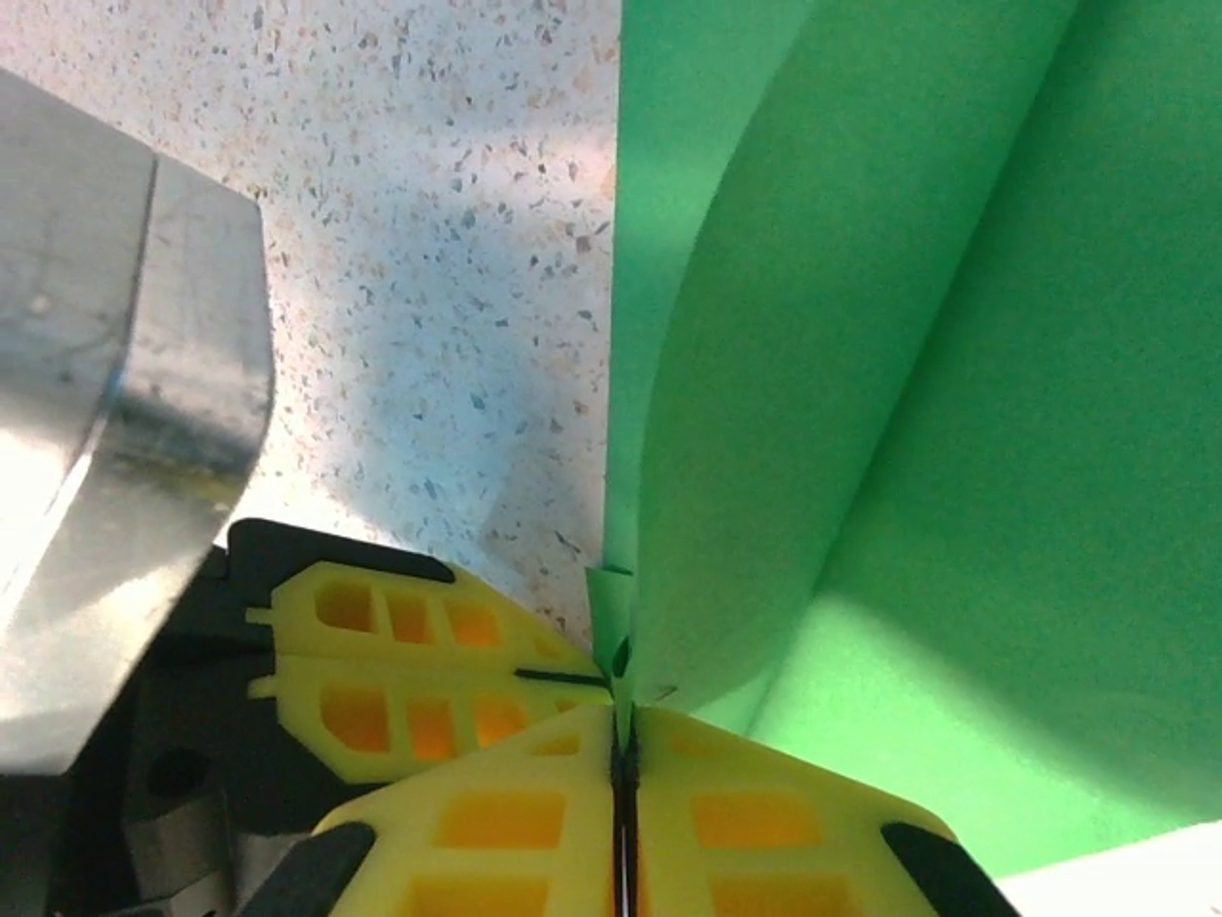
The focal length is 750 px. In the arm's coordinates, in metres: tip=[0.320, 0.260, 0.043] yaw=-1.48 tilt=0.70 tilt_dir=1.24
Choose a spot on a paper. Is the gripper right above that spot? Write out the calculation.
Paper: pixel (898, 440)
Spot straight below the gripper: (704, 685)
Offset right in the image ≈ 0.021 m
Offset up in the image ≈ 0.036 m
Image right, in the arm's axes = (cos(yaw), sin(yaw)) = (cos(-1.48), sin(-1.48)) = (0.091, -0.996)
Image up, in the arm's axes = (-sin(yaw), cos(yaw)) = (0.996, 0.091)
Move = offset right * image right + offset up * image up = 0.021 * (0.091, -0.996) + 0.036 * (0.996, 0.091) = (0.038, -0.018) m
New position = tip + move = (0.320, 0.260) + (0.038, -0.018) = (0.358, 0.242) m
Length of the move = sqrt(0.038^2 + (-0.018)^2) = 0.042 m
Lined up (within 0.02 m)? 0.042 >= 0.02, so no
